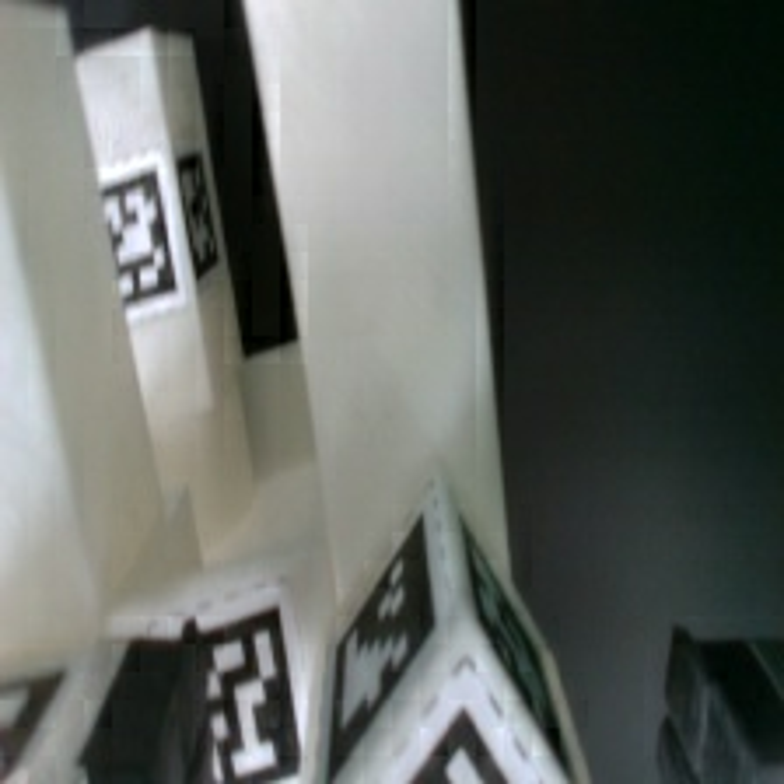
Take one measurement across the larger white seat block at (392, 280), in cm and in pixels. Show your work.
Real span: about 2.8 cm
Edge pixels: (296, 295), (479, 267)
Span in pixels = sqrt((479 - 296)^2 + (295 - 267)^2) = 185 px
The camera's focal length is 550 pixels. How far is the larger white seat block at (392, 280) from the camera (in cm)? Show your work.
Distance from the camera = focal length * real span / span in pixels = 550 * 2.8 / 185 = 8.3 cm
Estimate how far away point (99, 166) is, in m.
0.142
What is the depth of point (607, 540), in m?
0.210
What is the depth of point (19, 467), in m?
0.085
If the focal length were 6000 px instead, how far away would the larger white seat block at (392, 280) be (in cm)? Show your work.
Distance from the camera = focal length * real span / span in pixels = 6000 * 2.8 / 185 = 90.8 cm
